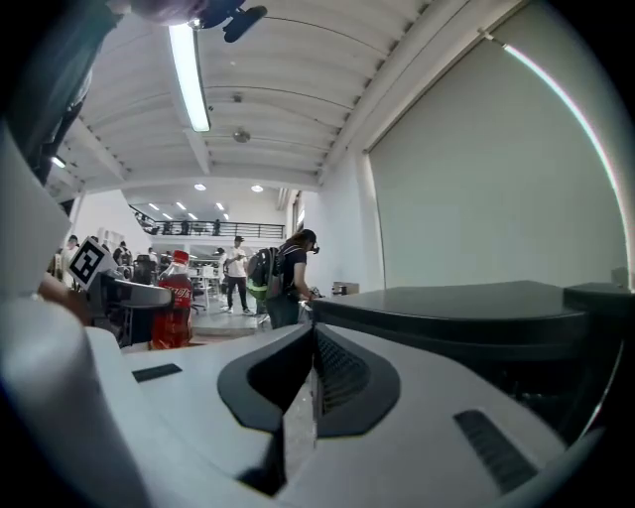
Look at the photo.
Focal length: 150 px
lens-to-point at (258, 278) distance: 1.15 meters
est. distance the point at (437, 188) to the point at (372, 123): 1.00 meters
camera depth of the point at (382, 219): 1.44 meters
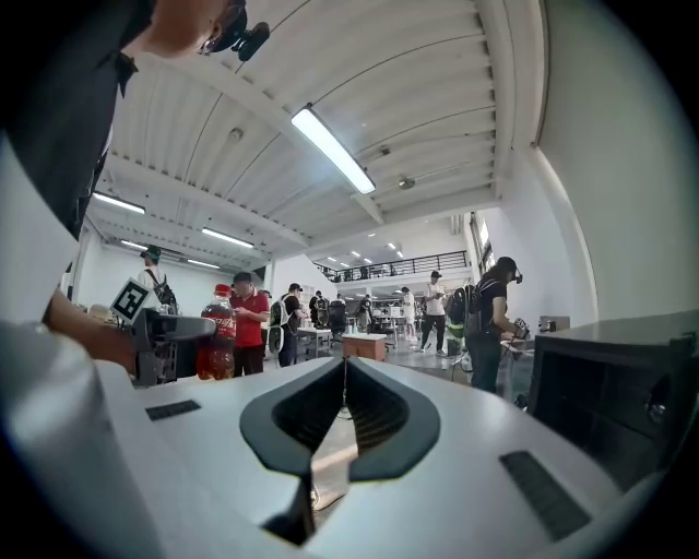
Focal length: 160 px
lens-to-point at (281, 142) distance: 1.45 meters
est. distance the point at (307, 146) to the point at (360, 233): 1.86 meters
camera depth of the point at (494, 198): 1.82 meters
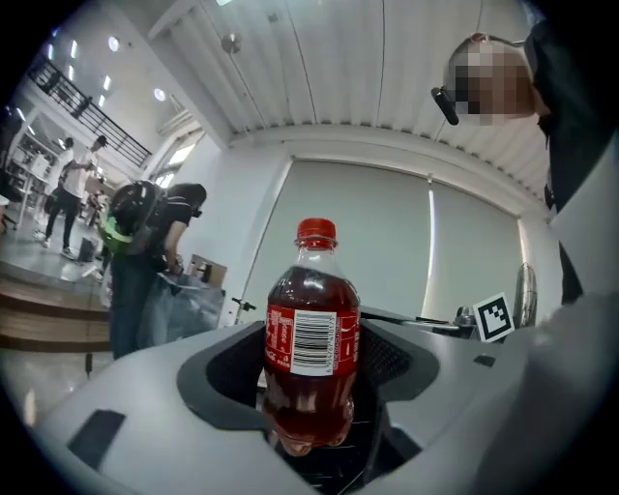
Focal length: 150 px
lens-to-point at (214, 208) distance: 1.54 meters
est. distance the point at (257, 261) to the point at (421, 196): 1.91 meters
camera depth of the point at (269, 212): 1.59 meters
